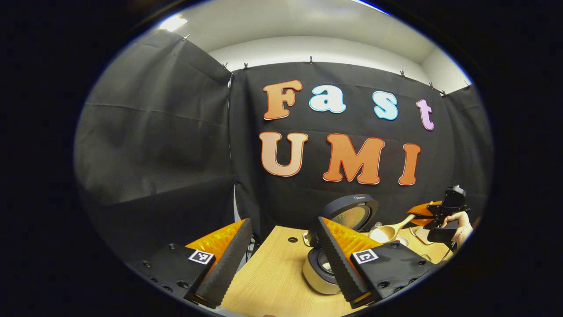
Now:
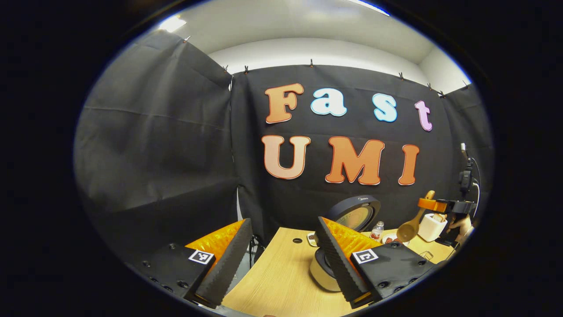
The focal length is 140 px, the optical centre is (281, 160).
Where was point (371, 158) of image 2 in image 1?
[370, 157]
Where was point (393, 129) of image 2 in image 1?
[393, 127]
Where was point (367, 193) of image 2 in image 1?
[366, 192]
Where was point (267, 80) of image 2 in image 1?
[266, 77]
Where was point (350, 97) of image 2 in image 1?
[350, 95]
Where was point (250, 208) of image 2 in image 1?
[247, 206]
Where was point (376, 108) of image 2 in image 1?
[376, 106]
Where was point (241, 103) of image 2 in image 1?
[240, 100]
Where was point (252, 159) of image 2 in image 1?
[250, 155]
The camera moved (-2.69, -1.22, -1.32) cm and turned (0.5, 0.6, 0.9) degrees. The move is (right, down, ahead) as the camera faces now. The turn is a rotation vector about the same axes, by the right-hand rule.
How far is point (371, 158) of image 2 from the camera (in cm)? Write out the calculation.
In image 1: (370, 157)
Lens distortion: too large to triangulate
Depth ≈ 73.6 cm
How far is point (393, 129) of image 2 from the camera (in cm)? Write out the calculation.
In image 1: (393, 127)
Lens distortion: too large to triangulate
Depth ≈ 68.5 cm
